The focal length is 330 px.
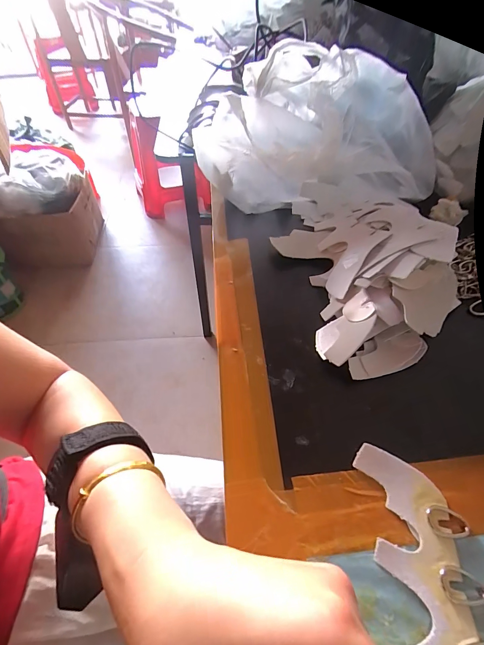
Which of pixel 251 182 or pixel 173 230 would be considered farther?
pixel 173 230

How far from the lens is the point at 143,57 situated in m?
1.99

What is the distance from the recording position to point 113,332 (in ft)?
4.18

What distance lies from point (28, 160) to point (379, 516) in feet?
5.15

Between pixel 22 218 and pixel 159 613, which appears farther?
pixel 22 218

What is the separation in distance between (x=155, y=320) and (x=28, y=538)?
104.7cm

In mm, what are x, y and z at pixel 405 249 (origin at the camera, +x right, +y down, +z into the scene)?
(163, -73, 328)

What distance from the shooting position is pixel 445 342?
326 millimetres

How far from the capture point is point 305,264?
1.342 ft

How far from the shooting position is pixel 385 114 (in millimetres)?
439

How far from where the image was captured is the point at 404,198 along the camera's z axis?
1.463ft

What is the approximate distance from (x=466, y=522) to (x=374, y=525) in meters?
0.06

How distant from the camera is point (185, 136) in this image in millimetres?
663

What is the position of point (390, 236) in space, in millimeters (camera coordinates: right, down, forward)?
(159, -92, 351)

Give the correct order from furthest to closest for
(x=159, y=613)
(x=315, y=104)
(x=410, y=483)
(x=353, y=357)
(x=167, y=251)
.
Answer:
1. (x=167, y=251)
2. (x=315, y=104)
3. (x=353, y=357)
4. (x=410, y=483)
5. (x=159, y=613)

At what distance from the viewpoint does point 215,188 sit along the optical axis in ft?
1.72

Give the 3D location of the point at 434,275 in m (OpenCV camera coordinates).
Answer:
(0.185, -0.046, 0.316)

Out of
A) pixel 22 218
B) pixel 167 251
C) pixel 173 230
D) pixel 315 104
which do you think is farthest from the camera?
pixel 173 230

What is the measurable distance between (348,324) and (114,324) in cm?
115.0

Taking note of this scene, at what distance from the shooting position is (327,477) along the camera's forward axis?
0.25 m

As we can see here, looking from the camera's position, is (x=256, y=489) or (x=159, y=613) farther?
(x=256, y=489)

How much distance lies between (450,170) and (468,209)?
61 mm

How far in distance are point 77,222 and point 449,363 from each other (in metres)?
1.43
